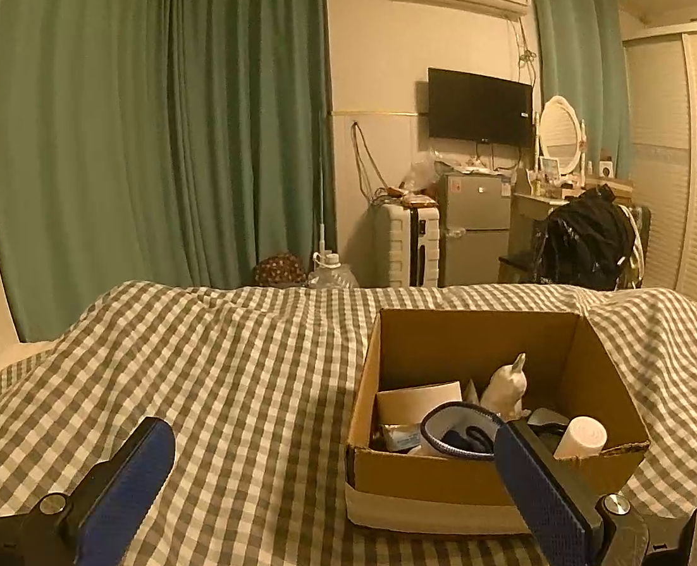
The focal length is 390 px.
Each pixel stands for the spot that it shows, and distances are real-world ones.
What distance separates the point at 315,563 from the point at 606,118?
3.10m

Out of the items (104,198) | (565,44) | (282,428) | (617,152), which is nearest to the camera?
(282,428)

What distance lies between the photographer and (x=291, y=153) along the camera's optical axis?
2.23 metres

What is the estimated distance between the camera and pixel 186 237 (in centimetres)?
214.1

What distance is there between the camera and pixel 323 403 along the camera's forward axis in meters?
0.38

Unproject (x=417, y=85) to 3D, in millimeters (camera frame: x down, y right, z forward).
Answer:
(-1193, 419, 2104)

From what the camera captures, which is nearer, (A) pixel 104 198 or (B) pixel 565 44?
(A) pixel 104 198

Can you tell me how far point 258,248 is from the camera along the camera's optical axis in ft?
7.79

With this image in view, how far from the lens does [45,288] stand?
796 mm

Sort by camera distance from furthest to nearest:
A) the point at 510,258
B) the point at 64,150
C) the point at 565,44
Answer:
the point at 565,44
the point at 510,258
the point at 64,150

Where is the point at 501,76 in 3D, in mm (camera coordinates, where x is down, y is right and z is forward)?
(-1349, 998, 2125)

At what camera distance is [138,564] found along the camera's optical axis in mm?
157

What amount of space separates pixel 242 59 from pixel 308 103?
1.617 ft

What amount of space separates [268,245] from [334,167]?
2.091 feet

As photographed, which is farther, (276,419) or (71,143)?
(71,143)

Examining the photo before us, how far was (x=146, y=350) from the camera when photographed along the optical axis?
1.102 feet

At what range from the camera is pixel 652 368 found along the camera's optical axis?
0.34 meters

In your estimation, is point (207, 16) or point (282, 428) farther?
point (207, 16)

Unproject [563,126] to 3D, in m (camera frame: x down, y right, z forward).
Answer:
(-1.072, 1.446, 2.167)

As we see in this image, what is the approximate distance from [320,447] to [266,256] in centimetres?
216.5

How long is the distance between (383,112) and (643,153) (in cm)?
198.1

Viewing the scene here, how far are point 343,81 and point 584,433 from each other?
2.27m

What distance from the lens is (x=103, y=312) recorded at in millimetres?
334
